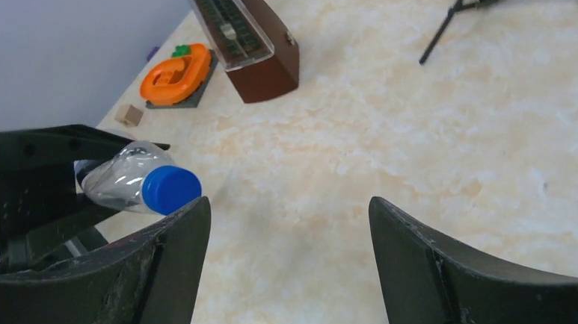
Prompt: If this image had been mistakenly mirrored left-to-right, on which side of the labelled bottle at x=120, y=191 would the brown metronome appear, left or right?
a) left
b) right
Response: a

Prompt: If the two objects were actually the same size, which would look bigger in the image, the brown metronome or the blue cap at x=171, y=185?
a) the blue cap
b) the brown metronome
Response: a

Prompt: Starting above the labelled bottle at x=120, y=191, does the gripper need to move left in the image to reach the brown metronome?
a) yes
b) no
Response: b

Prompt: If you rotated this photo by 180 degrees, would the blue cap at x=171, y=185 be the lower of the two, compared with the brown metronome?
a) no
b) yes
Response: a

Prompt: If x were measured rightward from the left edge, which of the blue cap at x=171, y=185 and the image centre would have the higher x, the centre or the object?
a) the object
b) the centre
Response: b

